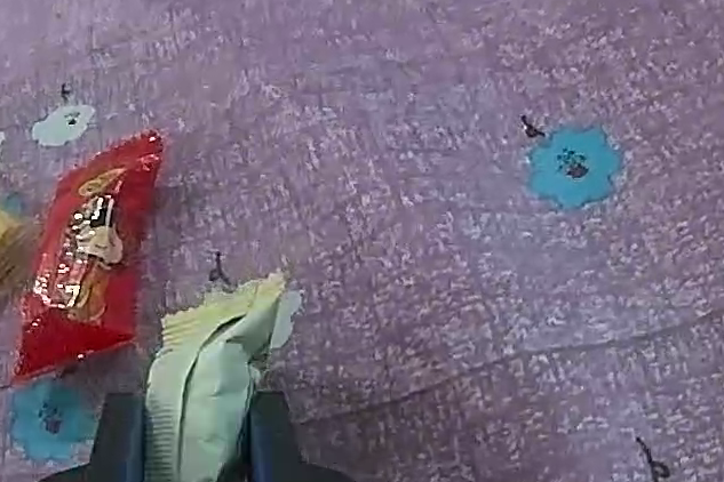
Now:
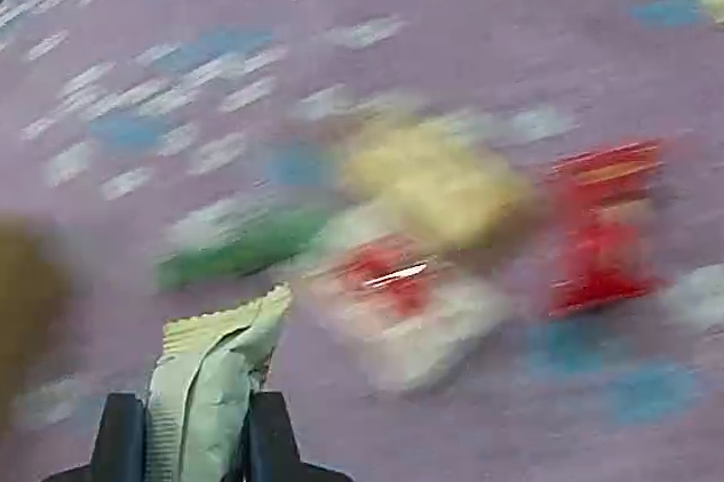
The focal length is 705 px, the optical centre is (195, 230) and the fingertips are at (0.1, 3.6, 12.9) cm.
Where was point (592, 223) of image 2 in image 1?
[60, 259]
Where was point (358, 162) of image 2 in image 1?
out of view
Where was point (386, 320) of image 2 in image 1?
out of view
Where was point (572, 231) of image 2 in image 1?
[46, 271]
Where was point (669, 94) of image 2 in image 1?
[237, 45]
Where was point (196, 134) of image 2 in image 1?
out of view
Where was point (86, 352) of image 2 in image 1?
out of view
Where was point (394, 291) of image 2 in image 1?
out of view
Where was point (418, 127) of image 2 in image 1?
out of view
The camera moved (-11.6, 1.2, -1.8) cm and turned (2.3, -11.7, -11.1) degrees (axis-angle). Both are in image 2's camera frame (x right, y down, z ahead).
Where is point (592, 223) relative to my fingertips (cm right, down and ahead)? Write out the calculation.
Match in image 1: (60, 259)
Lens distortion: too large to triangulate
Depth ~ 18.5 cm
Right of the camera ~ 11.8 cm
Down from the camera ~ -0.2 cm
From the fingertips = (right, down, depth) - fingertips = (11.8, -0.2, 18.5) - (0.1, 3.6, 12.9) = (11.7, -3.8, 5.6) cm
If I closed now, would that point be between the fingertips? no
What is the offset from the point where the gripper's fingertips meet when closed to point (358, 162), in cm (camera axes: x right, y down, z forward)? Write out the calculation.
Match in image 1: out of view, so can't triangulate
Depth ~ 25.5 cm
Right of the camera = (x - centre x) * depth / focal length = (358 - 195) * 25.5 / 705 = 5.9 cm
Down from the camera = (y - centre y) * depth / focal length = (162 - 230) * 25.5 / 705 = -2.5 cm
From the fingertips = (right, down, depth) - fingertips = (5.9, -2.5, 25.5) - (0.1, 3.6, 12.9) = (5.8, -6.1, 12.6) cm
If I closed now, would that point be between the fingertips? no
